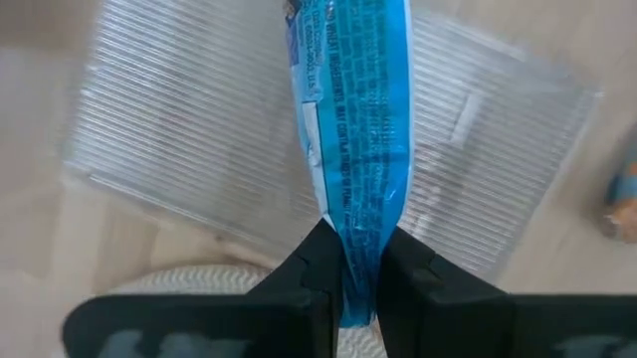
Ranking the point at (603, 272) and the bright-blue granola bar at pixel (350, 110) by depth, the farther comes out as the point at (603, 272).
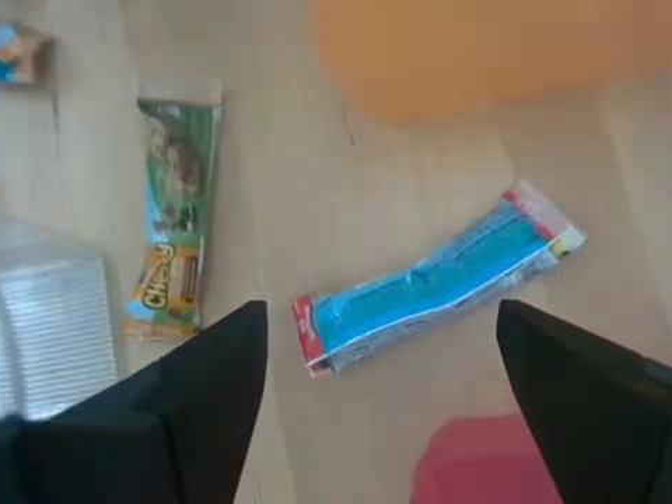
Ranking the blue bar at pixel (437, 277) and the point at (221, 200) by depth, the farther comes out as the point at (221, 200).
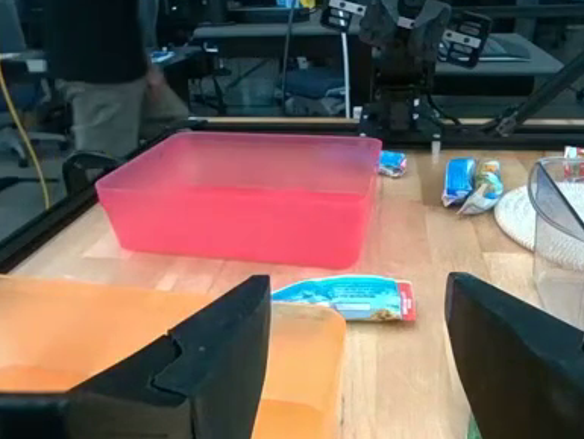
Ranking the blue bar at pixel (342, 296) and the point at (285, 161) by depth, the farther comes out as the point at (285, 161).
